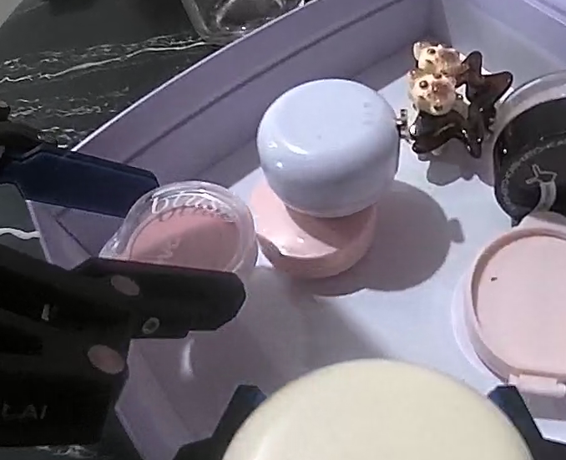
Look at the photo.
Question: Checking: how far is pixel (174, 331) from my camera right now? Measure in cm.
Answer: ~12.5 centimeters

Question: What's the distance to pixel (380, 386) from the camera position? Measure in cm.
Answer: ~8.1 centimeters

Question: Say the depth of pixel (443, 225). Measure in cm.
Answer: ~18.9 centimeters

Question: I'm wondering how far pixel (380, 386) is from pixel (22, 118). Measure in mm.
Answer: ~313 millimeters

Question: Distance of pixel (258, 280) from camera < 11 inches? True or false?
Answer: true

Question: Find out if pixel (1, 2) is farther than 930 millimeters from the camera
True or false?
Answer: false

